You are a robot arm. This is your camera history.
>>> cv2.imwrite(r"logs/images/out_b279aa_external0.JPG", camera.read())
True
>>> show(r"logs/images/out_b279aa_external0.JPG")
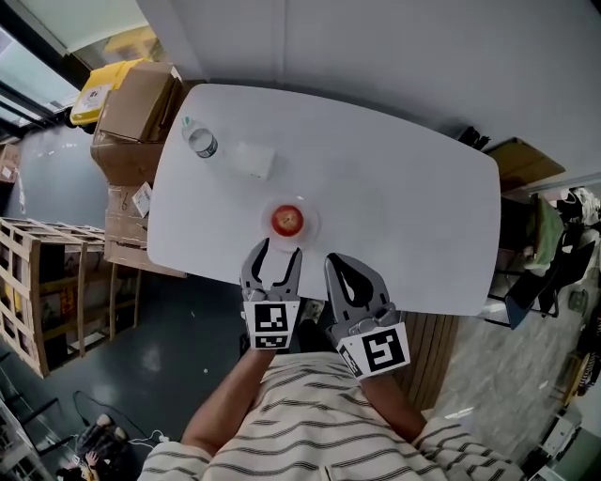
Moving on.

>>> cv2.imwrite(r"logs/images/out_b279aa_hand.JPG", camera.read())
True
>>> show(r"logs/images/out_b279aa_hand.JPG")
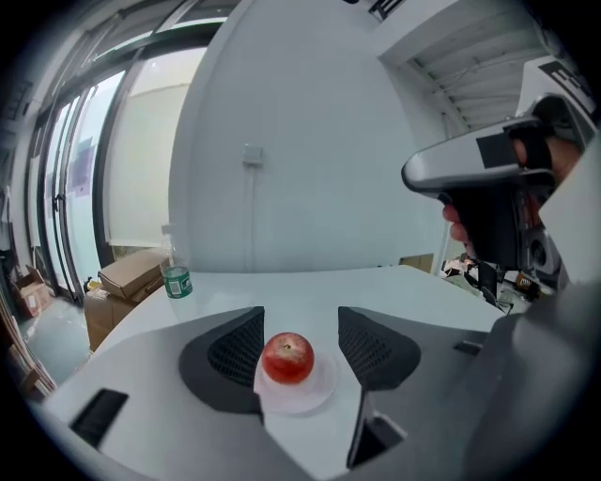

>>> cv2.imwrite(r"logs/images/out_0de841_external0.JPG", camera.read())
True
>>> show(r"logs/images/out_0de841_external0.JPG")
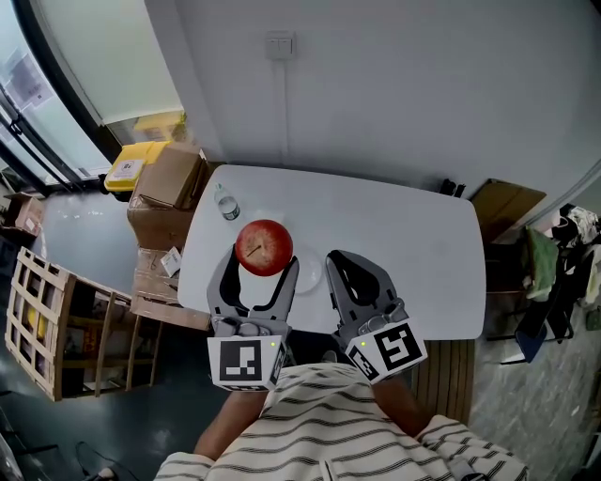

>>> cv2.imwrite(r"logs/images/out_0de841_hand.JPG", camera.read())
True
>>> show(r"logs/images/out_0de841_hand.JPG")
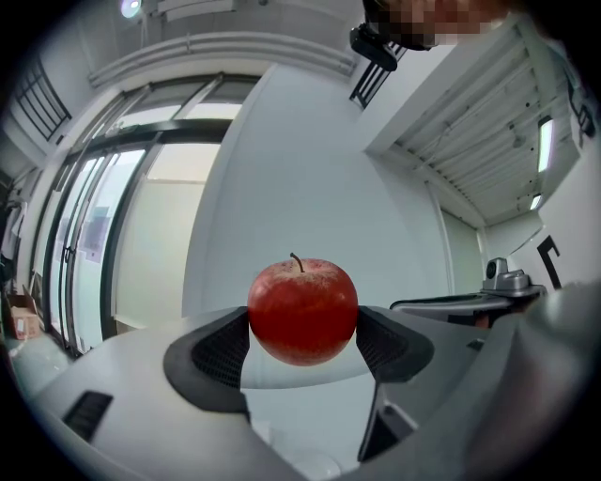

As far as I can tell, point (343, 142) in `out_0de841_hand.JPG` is 1087 mm from the camera.
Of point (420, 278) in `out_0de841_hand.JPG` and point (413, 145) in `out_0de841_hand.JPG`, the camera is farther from point (413, 145) in `out_0de841_hand.JPG`.
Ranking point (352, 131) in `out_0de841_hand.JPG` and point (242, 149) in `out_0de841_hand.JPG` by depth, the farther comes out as point (352, 131) in `out_0de841_hand.JPG`.
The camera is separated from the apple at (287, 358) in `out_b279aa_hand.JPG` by 153 mm.
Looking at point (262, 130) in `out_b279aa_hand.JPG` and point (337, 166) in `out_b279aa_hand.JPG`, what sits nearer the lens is point (262, 130) in `out_b279aa_hand.JPG`.
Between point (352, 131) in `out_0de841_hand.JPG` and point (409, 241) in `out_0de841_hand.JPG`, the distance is 1200 mm.
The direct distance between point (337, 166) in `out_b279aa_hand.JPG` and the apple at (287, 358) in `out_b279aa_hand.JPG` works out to 763 mm.
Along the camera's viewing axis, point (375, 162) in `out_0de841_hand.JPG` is 1150 mm out.
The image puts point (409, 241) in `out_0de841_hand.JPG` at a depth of 1021 mm.
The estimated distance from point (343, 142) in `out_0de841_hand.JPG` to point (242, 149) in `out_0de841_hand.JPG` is 855 mm.
